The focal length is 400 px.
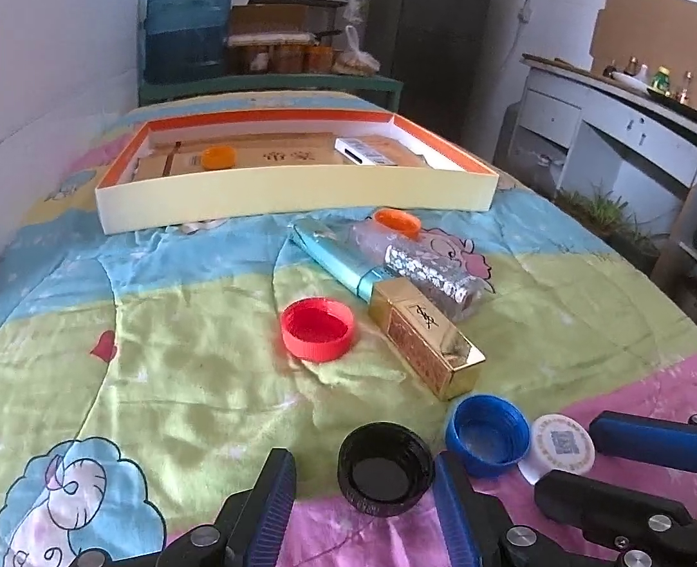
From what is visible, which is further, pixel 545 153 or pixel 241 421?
pixel 545 153

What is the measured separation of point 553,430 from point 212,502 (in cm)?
12.3

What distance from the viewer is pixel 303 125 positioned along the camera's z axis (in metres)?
0.45

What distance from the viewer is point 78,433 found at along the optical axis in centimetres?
11.6

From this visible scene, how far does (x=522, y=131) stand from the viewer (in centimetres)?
152.3

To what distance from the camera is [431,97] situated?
2198 millimetres

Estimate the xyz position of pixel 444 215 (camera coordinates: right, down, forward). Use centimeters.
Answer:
(7.2, -5.3, 29.5)

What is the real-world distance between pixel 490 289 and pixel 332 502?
154 mm

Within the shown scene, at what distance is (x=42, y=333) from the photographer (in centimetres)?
15.4

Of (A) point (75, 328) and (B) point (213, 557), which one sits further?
(A) point (75, 328)

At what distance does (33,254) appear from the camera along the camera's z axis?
0.695 feet

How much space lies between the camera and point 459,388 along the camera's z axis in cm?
15.0

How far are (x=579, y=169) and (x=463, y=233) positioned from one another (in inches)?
54.81

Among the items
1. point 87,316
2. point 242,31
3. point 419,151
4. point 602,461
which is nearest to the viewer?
point 602,461

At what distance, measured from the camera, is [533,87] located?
1.38m

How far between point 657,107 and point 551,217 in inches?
40.34

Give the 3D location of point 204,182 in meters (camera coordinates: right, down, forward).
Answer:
(-0.092, -0.068, 0.240)

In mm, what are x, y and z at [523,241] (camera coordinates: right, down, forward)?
(134, -37, 288)

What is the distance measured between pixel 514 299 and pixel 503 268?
0.125 ft

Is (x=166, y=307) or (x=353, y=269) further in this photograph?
(x=353, y=269)

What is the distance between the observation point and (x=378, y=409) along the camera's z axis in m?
0.14

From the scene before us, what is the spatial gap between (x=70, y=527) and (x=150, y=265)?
0.488ft

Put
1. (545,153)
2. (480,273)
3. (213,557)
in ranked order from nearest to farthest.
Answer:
(213,557)
(480,273)
(545,153)
